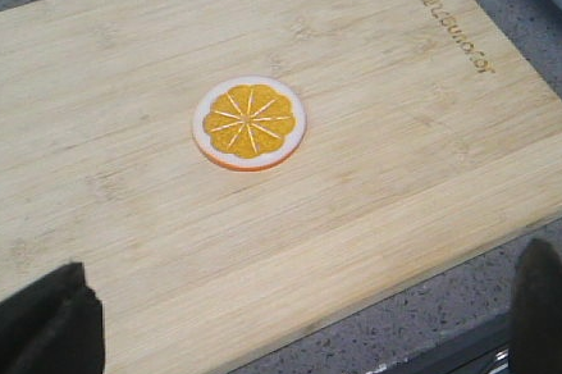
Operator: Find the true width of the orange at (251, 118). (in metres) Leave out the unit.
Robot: 0.056
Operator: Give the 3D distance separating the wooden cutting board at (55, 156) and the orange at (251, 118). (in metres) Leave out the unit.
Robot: 0.096
